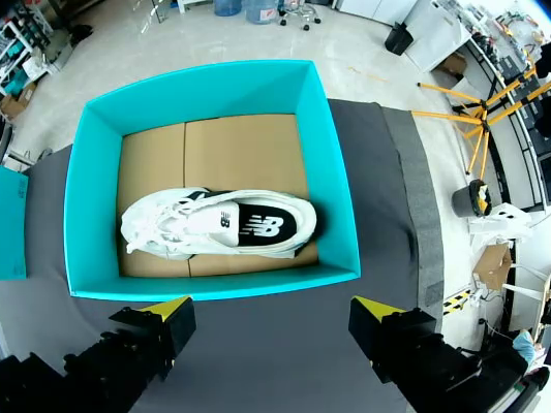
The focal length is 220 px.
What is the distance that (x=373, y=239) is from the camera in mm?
367

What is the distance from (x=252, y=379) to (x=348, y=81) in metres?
1.76

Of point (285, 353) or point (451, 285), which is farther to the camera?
point (451, 285)

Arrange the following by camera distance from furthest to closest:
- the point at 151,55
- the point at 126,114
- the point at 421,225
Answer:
the point at 151,55 > the point at 421,225 > the point at 126,114

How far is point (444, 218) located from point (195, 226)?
1.66m

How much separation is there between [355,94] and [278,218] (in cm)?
145.4

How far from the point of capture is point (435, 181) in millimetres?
1284

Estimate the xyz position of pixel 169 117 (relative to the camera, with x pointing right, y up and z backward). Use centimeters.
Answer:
(-19.2, 16.6, -33.9)

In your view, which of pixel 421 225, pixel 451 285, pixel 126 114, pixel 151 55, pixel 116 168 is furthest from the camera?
pixel 151 55

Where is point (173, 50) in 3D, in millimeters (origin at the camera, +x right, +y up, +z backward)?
(-809, 1278, -1267)

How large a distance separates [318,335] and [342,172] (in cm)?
27.7

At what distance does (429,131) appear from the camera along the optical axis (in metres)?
1.36

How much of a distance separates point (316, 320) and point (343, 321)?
2.04 inches

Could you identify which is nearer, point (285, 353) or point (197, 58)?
point (285, 353)

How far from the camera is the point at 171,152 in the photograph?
1.166ft

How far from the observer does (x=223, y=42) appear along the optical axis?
4.338 ft

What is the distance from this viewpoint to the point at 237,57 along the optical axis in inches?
51.34

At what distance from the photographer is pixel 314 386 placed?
0.30 m

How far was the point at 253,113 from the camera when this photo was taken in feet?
1.24

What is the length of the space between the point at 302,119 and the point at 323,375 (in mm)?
471

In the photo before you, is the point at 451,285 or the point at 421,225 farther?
the point at 451,285

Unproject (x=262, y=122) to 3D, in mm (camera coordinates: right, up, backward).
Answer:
(-24, 156, -381)

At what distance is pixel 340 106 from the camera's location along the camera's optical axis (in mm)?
414
